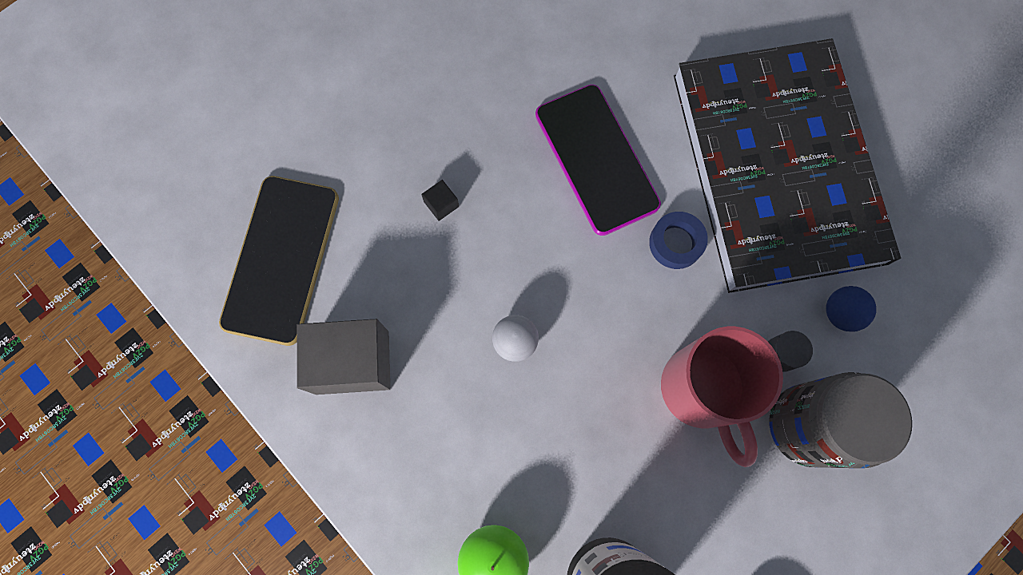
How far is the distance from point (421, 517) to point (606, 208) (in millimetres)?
339

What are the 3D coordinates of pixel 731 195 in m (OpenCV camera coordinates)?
(0.212, -0.089, 0.707)

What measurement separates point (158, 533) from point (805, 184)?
121.0 cm

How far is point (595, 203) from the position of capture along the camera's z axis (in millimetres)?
722

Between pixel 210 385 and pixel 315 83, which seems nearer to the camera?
pixel 315 83

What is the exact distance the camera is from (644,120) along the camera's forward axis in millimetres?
752

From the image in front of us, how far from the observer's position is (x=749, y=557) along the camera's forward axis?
2.150ft

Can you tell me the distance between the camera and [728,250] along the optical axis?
69.4 centimetres

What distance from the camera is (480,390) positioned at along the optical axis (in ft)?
2.257

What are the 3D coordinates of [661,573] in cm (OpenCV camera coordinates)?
(9.6, 18.3, 47.2)

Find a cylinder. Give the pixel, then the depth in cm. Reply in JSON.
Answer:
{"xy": [792, 350], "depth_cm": 66.5}

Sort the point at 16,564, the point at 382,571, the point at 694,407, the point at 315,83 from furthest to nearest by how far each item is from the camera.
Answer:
the point at 16,564 → the point at 315,83 → the point at 382,571 → the point at 694,407

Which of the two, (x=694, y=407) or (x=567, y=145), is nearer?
(x=694, y=407)

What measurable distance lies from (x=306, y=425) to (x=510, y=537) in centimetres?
21.5

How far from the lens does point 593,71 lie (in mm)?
764

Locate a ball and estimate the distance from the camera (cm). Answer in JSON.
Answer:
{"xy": [515, 338], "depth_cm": 65.6}

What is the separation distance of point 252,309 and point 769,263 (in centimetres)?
48.9

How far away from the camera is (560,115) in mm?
744

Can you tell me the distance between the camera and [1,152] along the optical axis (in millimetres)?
1467
